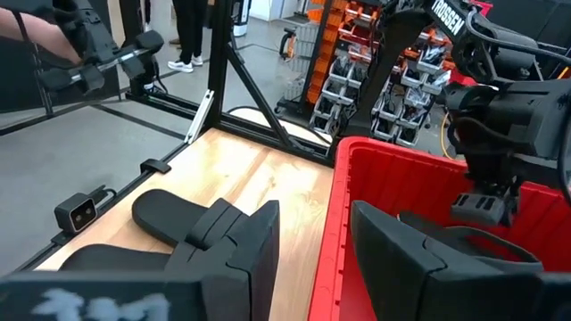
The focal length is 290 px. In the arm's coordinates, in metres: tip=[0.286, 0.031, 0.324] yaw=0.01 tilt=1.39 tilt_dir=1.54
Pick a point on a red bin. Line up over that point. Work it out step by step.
Red bin: at (358, 186)
Where the gripper would land: below the picture
Gap right in the picture ≈ 0.163 m
Gap up in the picture ≈ 0.333 m
Picture right, in the arm's axes = (cos(yaw), sin(yaw)) = (cos(0.01), sin(0.01)) = (1.000, 0.010)
Picture up, in the arm's axes = (-sin(yaw), cos(yaw)) = (-0.010, 1.000)
Move = gap right · picture right + gap up · picture up = 0.163 · (1.000, 0.010) + 0.333 · (-0.010, 1.000) = (0.160, 0.335) m
New position = tip + move = (0.286, 0.031) + (0.160, 0.335) = (0.446, 0.366) m
Distance to move = √(0.160² + 0.335²) = 0.371 m
Already lined up (within 0.02 m)? 0.371 ≥ 0.02, so no
